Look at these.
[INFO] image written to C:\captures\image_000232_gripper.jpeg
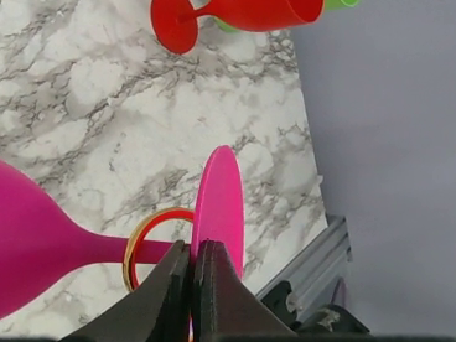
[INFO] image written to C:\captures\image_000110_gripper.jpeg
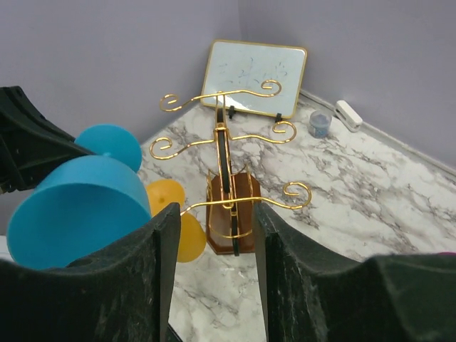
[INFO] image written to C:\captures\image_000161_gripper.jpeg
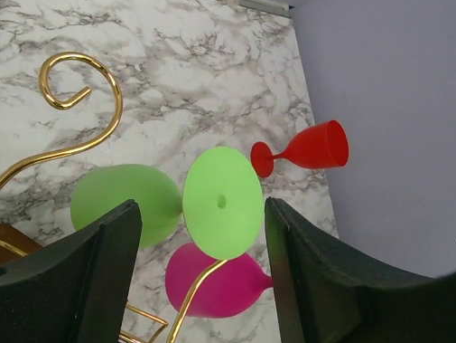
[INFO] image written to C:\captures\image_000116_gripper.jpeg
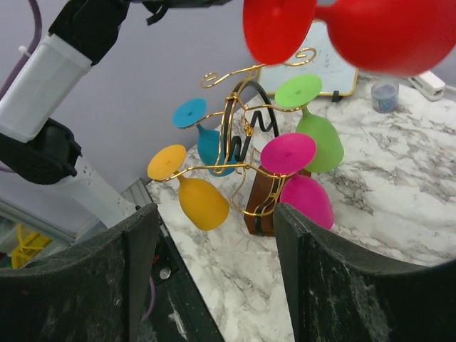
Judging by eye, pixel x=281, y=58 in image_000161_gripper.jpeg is 0.832 metres from the camera.
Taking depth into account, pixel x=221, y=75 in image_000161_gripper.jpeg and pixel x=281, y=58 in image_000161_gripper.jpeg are 0.230 metres apart.
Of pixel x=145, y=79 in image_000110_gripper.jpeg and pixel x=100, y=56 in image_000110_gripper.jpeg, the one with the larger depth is pixel x=145, y=79 in image_000110_gripper.jpeg.
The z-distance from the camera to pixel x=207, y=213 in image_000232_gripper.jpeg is 0.152 metres.
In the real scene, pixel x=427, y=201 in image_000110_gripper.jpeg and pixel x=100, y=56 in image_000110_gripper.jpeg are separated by 0.856 metres, point to point.
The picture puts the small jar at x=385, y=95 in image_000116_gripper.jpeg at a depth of 0.650 metres.
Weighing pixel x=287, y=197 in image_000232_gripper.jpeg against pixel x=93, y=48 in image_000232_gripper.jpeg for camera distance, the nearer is pixel x=93, y=48 in image_000232_gripper.jpeg.
